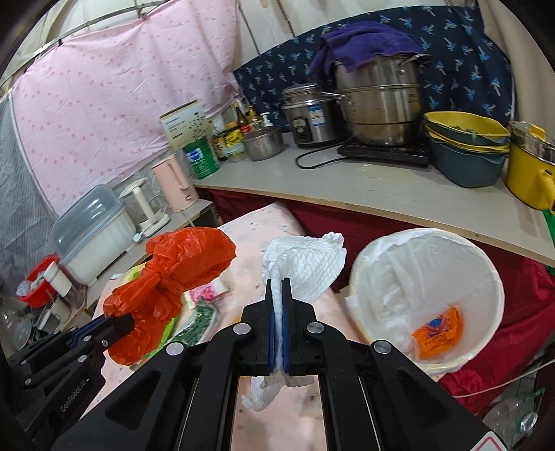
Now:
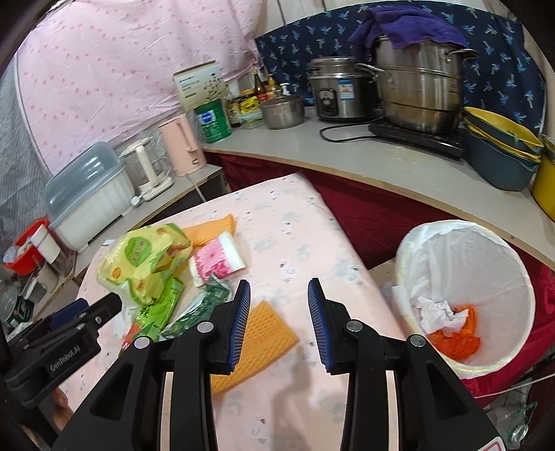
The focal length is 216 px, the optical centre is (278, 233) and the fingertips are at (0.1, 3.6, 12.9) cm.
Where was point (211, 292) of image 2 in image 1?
[201, 312]
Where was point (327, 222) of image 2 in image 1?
[297, 247]
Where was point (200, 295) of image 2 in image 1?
[193, 315]
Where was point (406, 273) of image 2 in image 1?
[362, 284]
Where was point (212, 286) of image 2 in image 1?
[201, 307]
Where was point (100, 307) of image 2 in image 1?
[106, 328]
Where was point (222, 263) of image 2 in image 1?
[209, 289]
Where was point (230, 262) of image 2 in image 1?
[215, 287]
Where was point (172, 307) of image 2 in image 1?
[172, 326]
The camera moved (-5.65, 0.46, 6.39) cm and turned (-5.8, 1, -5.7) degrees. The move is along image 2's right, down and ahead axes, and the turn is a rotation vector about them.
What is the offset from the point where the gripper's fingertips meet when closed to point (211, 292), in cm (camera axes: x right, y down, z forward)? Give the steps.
In image 1: (201, 312)
Lens distortion: too large to triangulate
Depth by eye: about 28.9 cm
Right of the camera: about -9.6 cm
Down from the camera: about 8.5 cm
Offset = (right, down, depth) - fingertips = (-9.6, 8.5, 28.9) - (0.1, 3.6, 12.9) = (-9.7, 4.9, 16.0) cm
Would closing now pinch that exact spot? no
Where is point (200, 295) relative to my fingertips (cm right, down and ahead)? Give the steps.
In image 1: (193, 315)
Lens distortion: too large to triangulate
Depth by eye: about 29.5 cm
Right of the camera: about -11.7 cm
Down from the camera: about 9.2 cm
Offset = (right, down, depth) - fingertips = (-11.7, 9.2, 29.5) - (0.1, 3.6, 12.9) = (-11.8, 5.6, 16.6) cm
Would closing now pinch that exact spot? no
